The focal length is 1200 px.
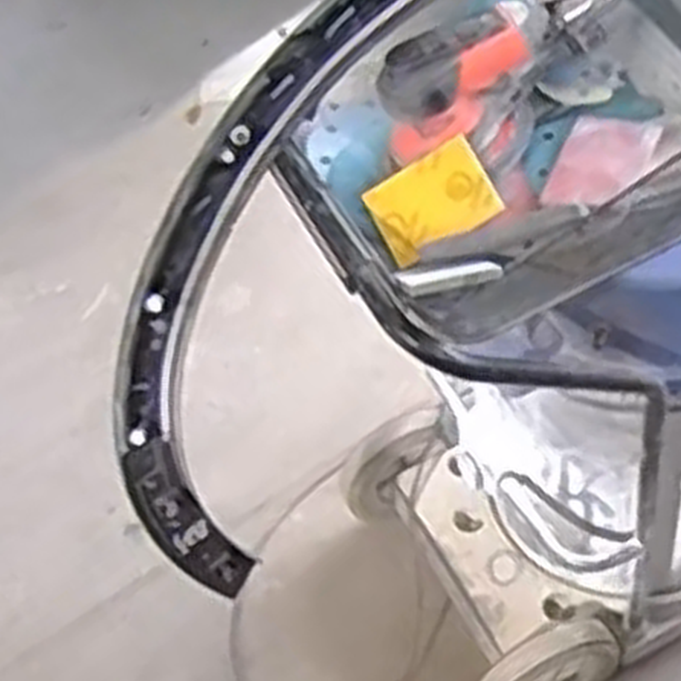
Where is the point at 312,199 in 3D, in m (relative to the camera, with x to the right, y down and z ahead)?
(-0.022, -0.115, 0.983)

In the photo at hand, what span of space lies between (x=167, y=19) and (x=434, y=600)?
4.246ft

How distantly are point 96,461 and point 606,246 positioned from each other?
101.2cm

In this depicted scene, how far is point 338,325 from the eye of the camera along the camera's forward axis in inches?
71.39

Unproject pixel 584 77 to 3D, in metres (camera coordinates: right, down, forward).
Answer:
(0.216, -0.234, 1.051)

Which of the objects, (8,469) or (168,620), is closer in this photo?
(168,620)

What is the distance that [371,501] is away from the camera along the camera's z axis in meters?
1.565

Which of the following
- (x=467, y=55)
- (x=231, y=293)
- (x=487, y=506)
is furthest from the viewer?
(x=231, y=293)

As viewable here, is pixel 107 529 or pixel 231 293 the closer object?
pixel 107 529

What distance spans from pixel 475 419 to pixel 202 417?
596 mm

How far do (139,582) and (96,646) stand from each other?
3.81 inches

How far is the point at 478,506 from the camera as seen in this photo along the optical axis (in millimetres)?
1507

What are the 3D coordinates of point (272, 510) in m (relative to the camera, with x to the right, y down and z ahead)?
(-0.093, 0.237, 1.684)

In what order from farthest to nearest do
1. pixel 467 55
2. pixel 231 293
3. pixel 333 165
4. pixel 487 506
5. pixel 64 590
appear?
1. pixel 231 293
2. pixel 64 590
3. pixel 487 506
4. pixel 333 165
5. pixel 467 55

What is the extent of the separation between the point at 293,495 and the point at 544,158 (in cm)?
81.6

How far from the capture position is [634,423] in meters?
1.161

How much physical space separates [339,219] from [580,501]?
50.1cm

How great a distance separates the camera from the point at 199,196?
1.020 meters

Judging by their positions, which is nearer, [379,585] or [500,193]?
[500,193]

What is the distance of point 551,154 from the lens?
1.004 meters

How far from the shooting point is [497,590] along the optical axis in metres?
1.436

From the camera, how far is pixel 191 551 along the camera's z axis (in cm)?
126.9

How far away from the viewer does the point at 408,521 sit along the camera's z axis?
5.042ft
